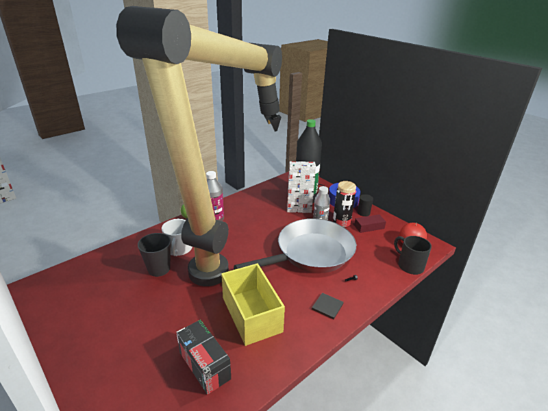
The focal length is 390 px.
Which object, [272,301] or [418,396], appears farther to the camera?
[418,396]

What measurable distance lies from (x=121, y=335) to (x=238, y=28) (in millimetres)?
2002

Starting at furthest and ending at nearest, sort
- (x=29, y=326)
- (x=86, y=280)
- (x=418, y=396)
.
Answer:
(x=418, y=396) → (x=86, y=280) → (x=29, y=326)

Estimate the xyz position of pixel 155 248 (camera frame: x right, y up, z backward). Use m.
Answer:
(-0.347, -0.126, -1.146)

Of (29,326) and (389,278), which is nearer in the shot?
(29,326)

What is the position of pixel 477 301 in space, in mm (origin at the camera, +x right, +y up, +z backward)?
(1081, -507, -2067)

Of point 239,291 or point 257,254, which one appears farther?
point 257,254

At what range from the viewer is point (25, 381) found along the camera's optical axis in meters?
0.389

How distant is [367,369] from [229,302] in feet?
3.305

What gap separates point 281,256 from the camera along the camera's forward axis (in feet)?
3.731

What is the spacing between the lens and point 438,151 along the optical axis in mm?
1329

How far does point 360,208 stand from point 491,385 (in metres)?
1.010

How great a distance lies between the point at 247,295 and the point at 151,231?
443mm

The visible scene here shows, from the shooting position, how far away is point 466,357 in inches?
69.84

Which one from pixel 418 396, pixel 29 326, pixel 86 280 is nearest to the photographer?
pixel 29 326

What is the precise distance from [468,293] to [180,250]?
1659mm

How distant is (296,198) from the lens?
4.538 feet

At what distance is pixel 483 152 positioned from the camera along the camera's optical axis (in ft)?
3.983

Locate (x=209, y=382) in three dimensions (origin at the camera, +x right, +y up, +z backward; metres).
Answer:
(-0.134, -0.367, -0.808)

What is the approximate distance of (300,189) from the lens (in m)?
1.362

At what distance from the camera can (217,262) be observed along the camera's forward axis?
1.096 m

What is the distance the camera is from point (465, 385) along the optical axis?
165.4cm

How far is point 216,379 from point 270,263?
1.227 ft
